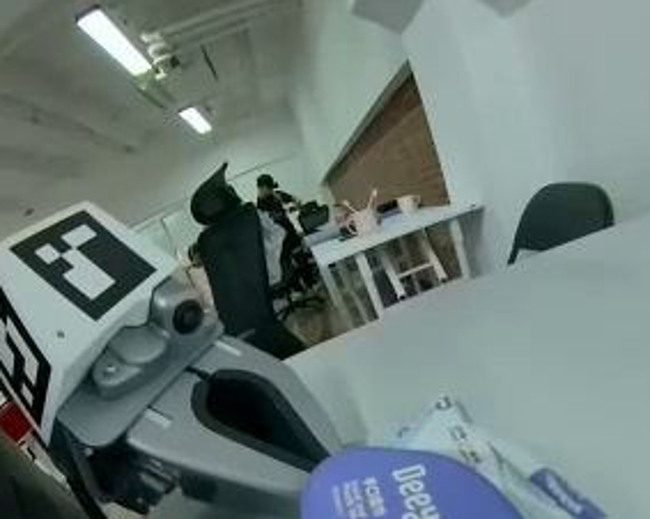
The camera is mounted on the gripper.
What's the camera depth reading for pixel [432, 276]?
around 1266mm
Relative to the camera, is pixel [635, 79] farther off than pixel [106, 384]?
yes
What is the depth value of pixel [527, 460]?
around 103mm
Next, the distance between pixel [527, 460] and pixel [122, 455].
around 190mm
